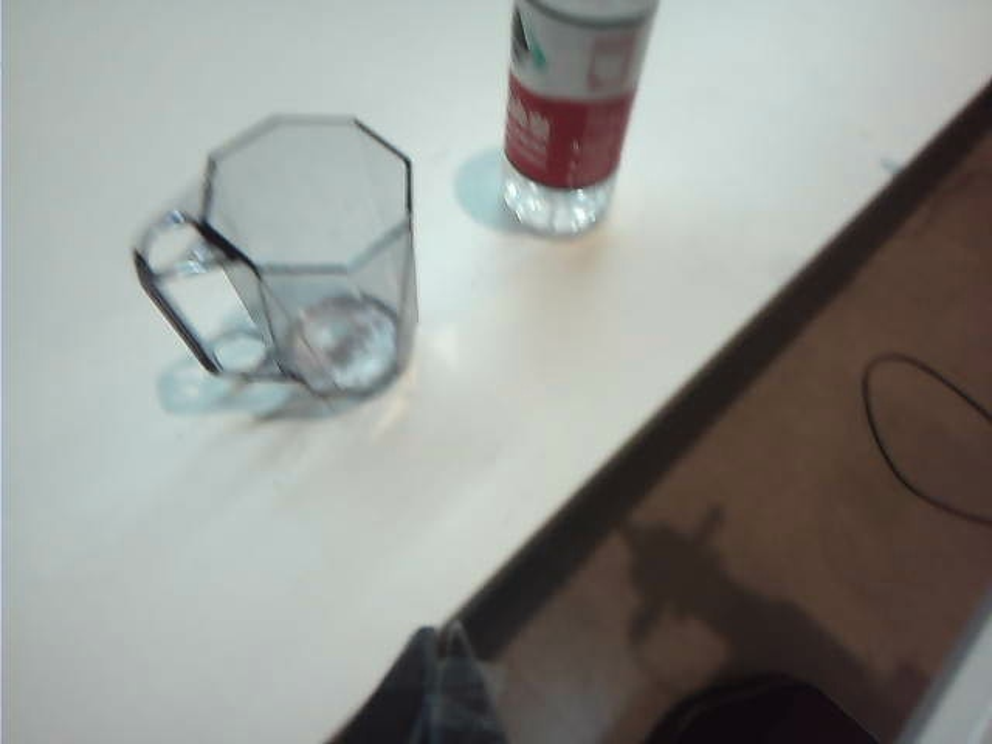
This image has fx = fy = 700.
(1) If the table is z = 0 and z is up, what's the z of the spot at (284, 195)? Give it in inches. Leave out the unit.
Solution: 3.1
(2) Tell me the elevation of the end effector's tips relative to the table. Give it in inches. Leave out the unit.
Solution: 7.9
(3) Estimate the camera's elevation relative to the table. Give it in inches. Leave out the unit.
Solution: 11.8
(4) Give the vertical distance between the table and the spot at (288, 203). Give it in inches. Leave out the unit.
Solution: 2.9
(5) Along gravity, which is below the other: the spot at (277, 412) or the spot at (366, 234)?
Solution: spot at (277, 412)
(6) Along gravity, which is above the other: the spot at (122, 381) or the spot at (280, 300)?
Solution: spot at (280, 300)
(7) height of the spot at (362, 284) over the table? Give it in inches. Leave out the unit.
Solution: 3.3
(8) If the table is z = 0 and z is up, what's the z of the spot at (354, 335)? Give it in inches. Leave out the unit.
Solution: 2.0
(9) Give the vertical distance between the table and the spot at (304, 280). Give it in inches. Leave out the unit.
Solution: 3.6
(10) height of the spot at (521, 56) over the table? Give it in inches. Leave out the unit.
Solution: 3.8
